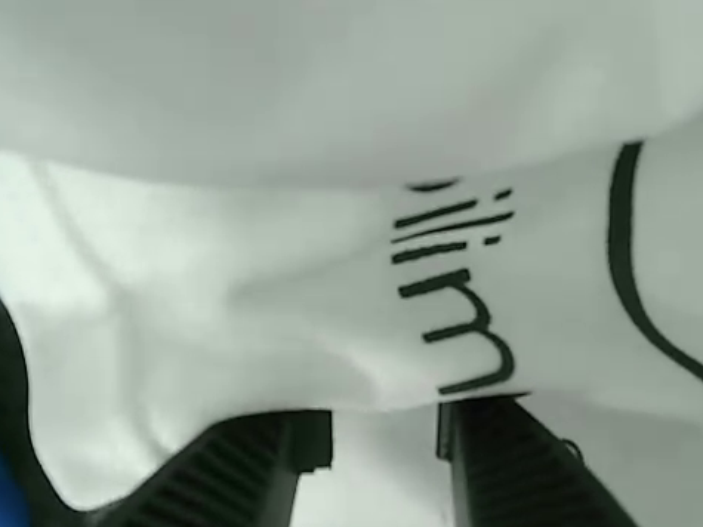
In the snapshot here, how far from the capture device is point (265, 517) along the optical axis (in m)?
0.13

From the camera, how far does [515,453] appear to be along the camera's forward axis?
136 mm

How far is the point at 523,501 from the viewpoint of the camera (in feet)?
0.40

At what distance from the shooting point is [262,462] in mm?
137

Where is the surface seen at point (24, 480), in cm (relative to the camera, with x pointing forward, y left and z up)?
(14.7, 7.1, -4.7)

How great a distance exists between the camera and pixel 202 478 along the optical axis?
0.428 feet

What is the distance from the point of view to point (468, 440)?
0.14 meters

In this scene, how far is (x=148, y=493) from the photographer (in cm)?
12.6

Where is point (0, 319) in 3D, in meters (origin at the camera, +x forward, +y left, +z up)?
(0.141, 0.073, -0.012)

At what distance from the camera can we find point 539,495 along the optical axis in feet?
0.41

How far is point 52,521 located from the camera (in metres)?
0.16
